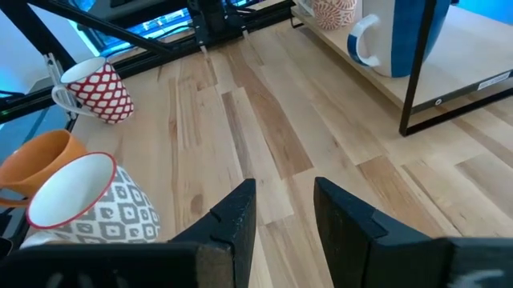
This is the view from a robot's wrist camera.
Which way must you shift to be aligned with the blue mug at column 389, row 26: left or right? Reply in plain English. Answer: The blue mug at column 389, row 26 is positioned to the gripper's right.
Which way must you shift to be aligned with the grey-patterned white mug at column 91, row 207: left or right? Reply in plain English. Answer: The grey-patterned white mug at column 91, row 207 is positioned to the gripper's left.
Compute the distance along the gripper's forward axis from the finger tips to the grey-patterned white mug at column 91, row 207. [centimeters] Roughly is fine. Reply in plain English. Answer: Ignoring sideways offset, the grey-patterned white mug at column 91, row 207 is ahead of the fingertips along the tool axis by 9 centimeters.
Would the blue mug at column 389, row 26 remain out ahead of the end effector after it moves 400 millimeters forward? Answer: No
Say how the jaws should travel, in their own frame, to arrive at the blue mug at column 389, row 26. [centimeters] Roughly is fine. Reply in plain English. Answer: Measured from the fingertips in the gripper's frame, the blue mug at column 389, row 26 lies 12 centimeters to the right, 8 centimeters up and 20 centimeters forward.
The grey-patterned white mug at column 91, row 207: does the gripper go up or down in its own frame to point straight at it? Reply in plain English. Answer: To aim directly at the grey-patterned white mug at column 91, row 207, the end effector must shift, in its own frame, down.
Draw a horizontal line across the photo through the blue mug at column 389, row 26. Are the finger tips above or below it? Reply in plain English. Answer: In the photo, the finger tips are below the blue mug at column 389, row 26.
